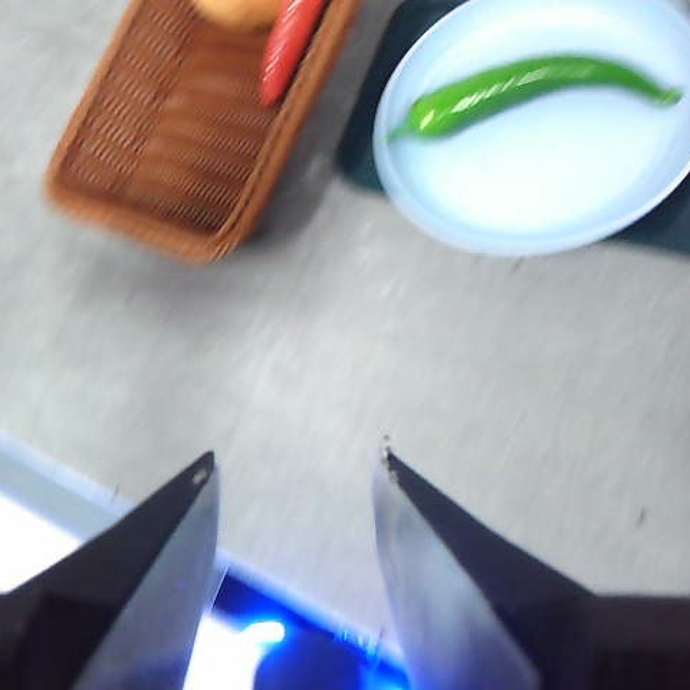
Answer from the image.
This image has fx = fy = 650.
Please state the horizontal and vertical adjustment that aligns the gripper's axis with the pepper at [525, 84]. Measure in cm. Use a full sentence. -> To center the pepper at [525, 84] on the tool axis, the gripper moves 14.5 cm right and 7.6 cm up.
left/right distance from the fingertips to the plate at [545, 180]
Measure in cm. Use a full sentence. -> Measured left/right from the fingertips, the plate at [545, 180] sits 15.9 cm right.
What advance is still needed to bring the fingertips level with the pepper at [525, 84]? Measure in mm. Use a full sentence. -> Along the gripper's pointing direction, the pepper at [525, 84] lies ahead of the fingertips by 327 mm.
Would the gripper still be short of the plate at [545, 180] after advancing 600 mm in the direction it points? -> nope
